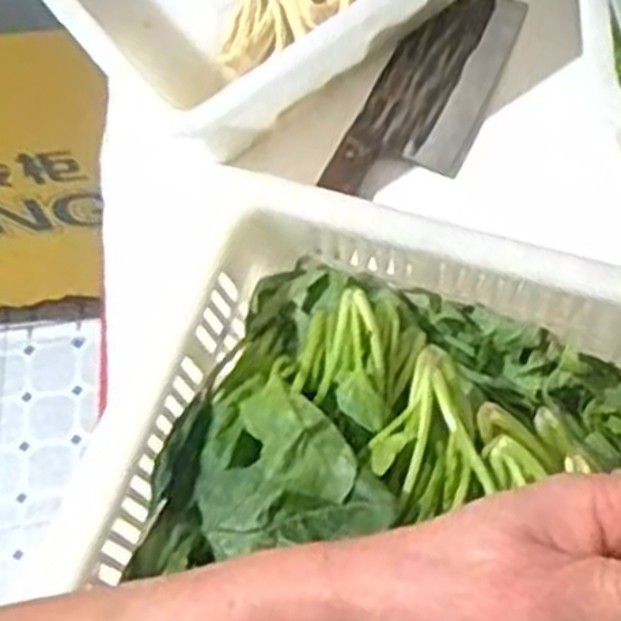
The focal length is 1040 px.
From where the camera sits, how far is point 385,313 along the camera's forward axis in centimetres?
62.2

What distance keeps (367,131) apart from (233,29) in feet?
0.47

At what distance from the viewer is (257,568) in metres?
0.36

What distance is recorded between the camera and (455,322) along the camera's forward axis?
0.64 metres

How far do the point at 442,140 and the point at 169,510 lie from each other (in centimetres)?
35.0

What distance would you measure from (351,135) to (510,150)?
0.396ft

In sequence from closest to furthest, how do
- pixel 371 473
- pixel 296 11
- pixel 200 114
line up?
pixel 371 473
pixel 200 114
pixel 296 11

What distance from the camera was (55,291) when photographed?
4.877 ft

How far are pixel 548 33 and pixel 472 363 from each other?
1.069 feet

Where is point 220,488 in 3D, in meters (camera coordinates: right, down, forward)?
(-0.047, 0.093, 0.573)

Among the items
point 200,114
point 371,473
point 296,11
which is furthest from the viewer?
point 296,11

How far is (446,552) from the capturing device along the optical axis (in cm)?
32.9

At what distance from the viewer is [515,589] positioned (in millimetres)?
314

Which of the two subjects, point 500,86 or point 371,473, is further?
point 500,86

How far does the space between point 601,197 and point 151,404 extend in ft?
1.19

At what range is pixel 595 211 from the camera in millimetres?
746

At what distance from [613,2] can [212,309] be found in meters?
0.34

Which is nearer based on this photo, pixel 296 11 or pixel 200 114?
pixel 200 114

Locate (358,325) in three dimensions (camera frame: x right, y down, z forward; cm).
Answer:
(2.8, 0.8, 60.7)

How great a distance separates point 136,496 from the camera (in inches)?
23.14

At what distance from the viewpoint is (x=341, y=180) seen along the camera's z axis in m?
0.77

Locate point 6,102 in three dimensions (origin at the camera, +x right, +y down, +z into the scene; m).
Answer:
(-0.313, -0.215, 1.079)
